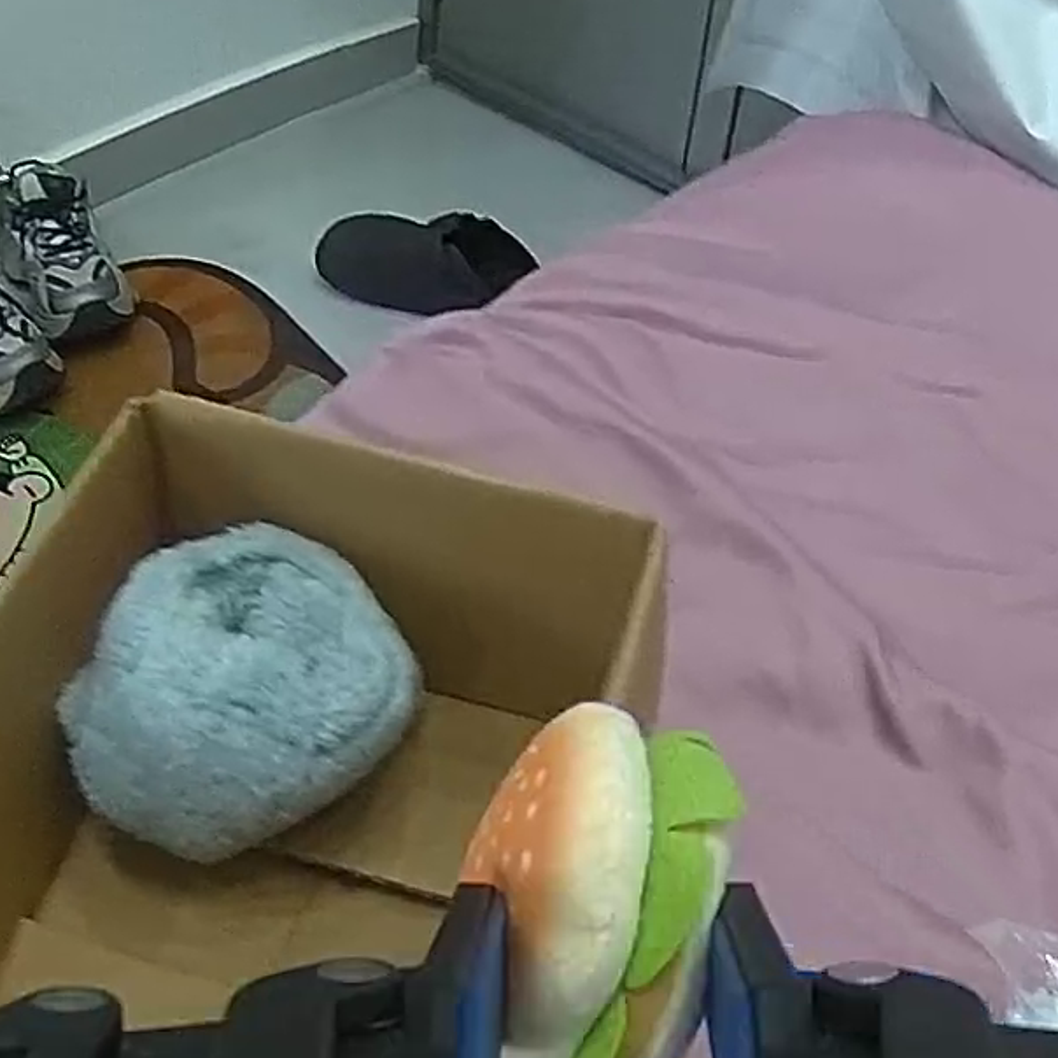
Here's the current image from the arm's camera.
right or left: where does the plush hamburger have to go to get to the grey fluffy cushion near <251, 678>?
Left.

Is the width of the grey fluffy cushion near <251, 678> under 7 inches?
Yes.

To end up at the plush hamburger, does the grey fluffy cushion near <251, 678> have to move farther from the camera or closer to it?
Closer.

